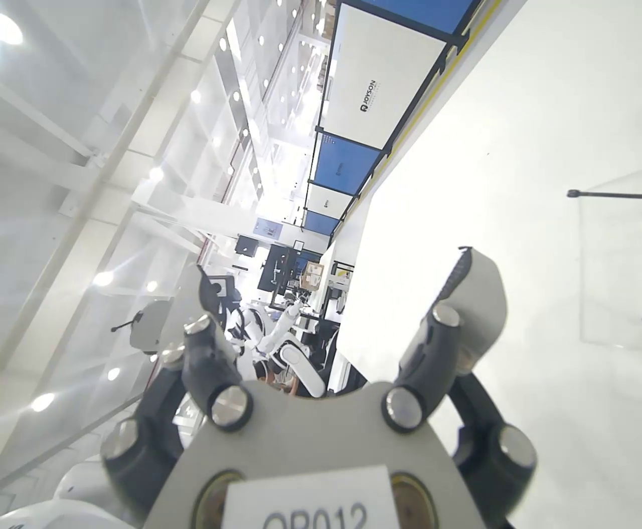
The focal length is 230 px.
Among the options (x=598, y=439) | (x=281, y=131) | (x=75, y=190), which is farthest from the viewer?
(x=281, y=131)

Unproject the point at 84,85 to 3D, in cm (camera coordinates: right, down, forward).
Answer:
(-280.4, -179.5, 244.7)

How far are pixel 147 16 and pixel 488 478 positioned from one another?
478.7cm

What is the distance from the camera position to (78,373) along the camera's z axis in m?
2.989

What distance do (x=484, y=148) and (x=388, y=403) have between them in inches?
13.88

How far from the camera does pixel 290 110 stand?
530.9 cm

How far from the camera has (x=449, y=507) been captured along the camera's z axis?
46mm

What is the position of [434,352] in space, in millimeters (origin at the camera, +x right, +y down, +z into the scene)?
(30, 33, 70)

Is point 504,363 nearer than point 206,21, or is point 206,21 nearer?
point 504,363

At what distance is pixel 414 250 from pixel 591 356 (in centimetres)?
28.8

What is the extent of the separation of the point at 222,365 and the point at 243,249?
13.288 ft

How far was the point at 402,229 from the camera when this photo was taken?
496 millimetres

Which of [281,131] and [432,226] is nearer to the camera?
[432,226]

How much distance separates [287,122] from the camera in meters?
5.332

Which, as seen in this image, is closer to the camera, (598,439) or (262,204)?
(598,439)

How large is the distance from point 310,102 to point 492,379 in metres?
6.324

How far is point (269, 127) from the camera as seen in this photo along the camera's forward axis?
207.58 inches

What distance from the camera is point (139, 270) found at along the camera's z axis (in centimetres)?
346.0

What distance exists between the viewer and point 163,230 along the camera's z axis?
12.028 feet

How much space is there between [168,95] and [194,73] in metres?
0.503

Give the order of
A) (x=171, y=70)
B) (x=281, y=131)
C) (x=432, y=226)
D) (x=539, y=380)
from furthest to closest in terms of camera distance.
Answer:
(x=281, y=131) > (x=171, y=70) > (x=432, y=226) > (x=539, y=380)

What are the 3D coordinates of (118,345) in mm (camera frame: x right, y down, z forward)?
(-3435, 1535, 3491)

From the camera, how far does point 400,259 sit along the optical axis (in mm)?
461
